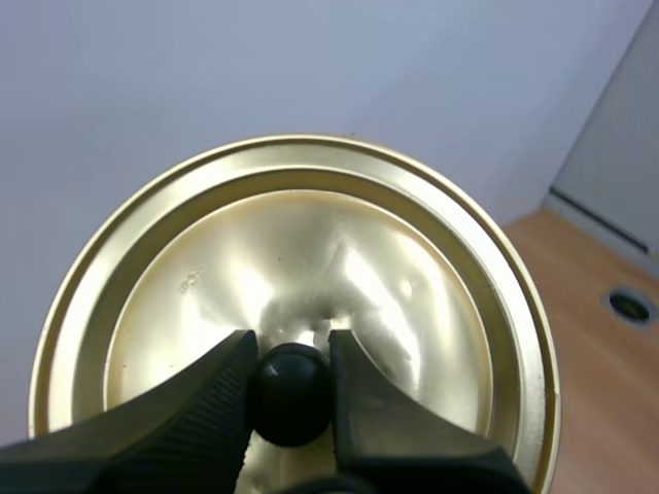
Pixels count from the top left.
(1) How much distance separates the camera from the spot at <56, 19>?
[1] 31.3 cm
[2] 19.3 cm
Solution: [2] 19.3 cm
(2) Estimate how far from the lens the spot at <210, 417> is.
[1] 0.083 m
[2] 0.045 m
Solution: [1] 0.083 m
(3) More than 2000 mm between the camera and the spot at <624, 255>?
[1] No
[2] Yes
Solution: [1] No
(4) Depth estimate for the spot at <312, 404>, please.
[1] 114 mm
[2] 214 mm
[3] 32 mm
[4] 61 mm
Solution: [1] 114 mm
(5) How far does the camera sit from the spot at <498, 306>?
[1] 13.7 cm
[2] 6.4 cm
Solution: [1] 13.7 cm
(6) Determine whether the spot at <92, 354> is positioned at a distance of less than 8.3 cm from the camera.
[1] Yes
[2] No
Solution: [2] No
